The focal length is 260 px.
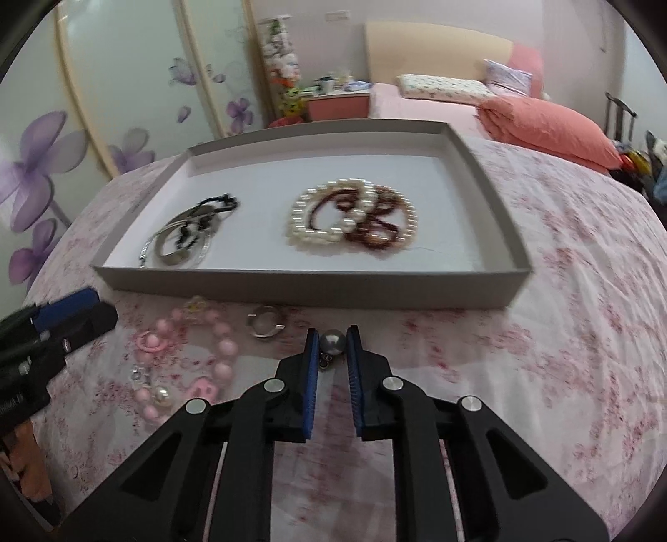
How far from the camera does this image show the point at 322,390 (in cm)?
11.4

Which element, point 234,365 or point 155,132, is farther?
point 155,132

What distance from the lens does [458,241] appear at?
6.32 inches

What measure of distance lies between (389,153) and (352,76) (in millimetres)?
1981

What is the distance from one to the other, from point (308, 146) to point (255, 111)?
6.149 ft

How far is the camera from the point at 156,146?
89.1cm

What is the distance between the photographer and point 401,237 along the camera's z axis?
0.162m

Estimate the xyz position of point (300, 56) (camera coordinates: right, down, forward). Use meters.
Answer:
(-0.262, -1.717, 1.521)

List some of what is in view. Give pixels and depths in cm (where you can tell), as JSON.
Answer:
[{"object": "grey tray", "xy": [309, 288], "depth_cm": 12.7}, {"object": "pink flowered cloth", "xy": [563, 334]}, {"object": "pearl necklace", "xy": [354, 221]}, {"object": "silver ring", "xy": [266, 327]}, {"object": "pink bead bracelet", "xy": [196, 367]}, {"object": "grey pearl earring", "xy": [332, 342], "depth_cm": 12.1}]

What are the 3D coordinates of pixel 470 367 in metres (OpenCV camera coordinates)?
(0.069, 0.048, 0.109)

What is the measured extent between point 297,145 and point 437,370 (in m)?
0.261

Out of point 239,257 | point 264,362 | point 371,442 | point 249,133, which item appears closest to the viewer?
point 371,442

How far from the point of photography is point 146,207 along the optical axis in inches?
8.75

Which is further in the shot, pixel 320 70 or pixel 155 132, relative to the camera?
pixel 320 70

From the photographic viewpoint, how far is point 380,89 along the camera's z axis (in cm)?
145.9

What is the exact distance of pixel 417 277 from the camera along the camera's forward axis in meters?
0.110

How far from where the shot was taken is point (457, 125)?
1006 millimetres

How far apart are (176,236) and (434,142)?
10.87 inches
